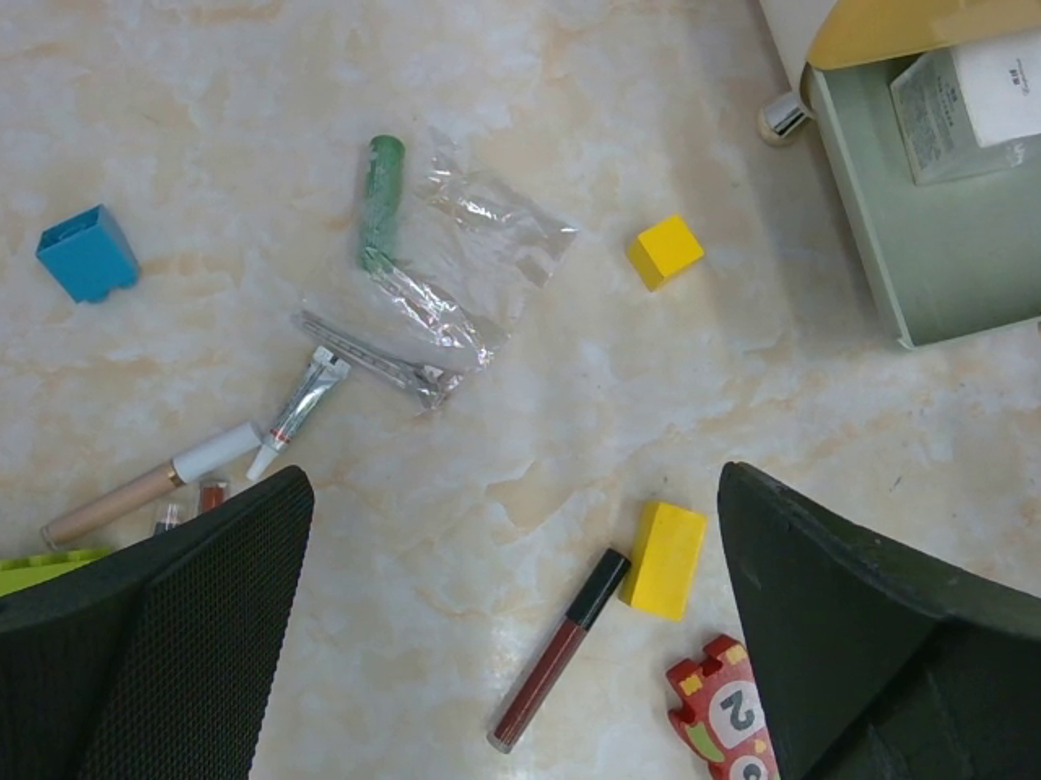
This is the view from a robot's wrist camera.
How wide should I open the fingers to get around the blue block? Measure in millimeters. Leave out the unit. 36
